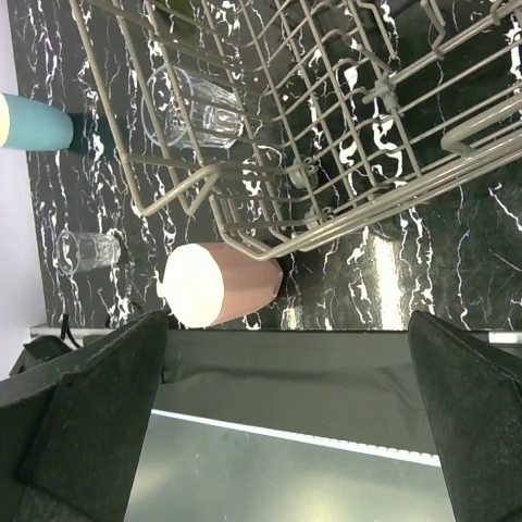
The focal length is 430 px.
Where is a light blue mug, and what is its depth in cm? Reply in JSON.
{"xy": [22, 124], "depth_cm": 62.7}
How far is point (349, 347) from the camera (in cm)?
44.5
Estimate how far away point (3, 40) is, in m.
0.811
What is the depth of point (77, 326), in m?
0.750
